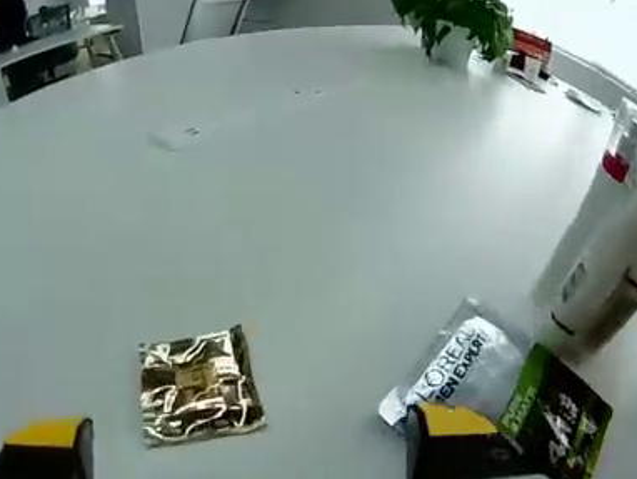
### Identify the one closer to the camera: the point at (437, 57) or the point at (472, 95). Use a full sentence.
Looking at the point at (437, 57) and the point at (472, 95), the camera sits closer to the point at (472, 95).

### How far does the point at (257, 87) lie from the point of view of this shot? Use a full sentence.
The point at (257, 87) sits 52.8 cm from the camera.

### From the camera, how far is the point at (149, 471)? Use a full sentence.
From the lens, the point at (149, 471) is about 13.0 cm away.

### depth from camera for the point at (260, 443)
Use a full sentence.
Along the camera's viewing axis, the point at (260, 443) is 15.2 cm out.

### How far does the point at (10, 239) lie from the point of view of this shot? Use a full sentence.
From where the picture was taken, the point at (10, 239) is about 23.0 cm away.

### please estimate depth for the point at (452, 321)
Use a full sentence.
The scene depth at the point at (452, 321) is 22.0 cm.

